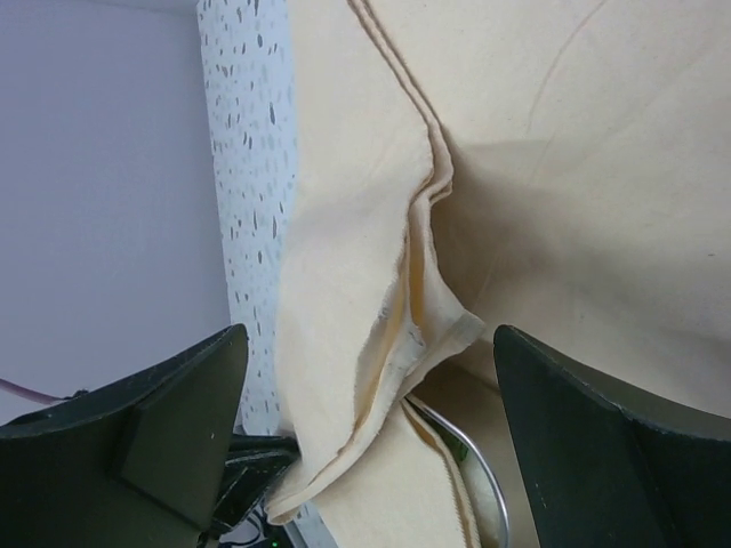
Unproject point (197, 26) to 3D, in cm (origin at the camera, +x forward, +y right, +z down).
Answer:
(70.6, -28.3, -40.5)

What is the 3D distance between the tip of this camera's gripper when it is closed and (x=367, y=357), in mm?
51

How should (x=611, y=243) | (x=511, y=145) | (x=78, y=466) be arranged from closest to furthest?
(x=78, y=466)
(x=611, y=243)
(x=511, y=145)

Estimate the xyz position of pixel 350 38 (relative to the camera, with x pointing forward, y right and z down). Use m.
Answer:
(0.280, -0.015, -0.153)

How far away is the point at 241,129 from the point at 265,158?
9.4 centimetres

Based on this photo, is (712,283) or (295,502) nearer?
(712,283)

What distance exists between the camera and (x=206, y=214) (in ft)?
2.538

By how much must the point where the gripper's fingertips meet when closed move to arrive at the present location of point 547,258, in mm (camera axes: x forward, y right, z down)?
(28, 70, -27)

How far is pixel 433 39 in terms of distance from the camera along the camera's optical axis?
0.216 m

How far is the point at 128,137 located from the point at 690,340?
2.548ft

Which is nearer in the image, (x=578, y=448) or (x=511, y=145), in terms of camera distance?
(x=578, y=448)

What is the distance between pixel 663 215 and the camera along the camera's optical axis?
13.7 centimetres

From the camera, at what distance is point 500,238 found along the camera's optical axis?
0.649ft

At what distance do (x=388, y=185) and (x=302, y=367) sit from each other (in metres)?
0.132

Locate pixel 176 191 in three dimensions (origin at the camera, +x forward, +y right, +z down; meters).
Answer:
(0.743, -0.330, -0.150)

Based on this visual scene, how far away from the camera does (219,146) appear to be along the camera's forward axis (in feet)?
2.122

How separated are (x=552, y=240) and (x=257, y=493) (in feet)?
0.951

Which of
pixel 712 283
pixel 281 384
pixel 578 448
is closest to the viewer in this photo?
pixel 578 448

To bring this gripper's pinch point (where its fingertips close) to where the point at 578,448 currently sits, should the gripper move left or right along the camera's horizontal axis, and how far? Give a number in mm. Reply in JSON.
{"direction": "right", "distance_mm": 42}

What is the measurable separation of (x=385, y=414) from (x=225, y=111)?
522mm

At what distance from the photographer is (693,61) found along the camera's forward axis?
0.124 metres

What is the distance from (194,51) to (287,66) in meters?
0.433

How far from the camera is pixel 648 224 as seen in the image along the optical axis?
0.466 ft

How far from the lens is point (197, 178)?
29.72 inches

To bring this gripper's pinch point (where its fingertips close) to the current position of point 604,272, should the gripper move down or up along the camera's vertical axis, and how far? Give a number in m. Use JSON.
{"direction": "up", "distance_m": 0.021}

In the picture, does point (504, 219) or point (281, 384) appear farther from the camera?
point (281, 384)

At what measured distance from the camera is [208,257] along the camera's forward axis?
0.789 meters
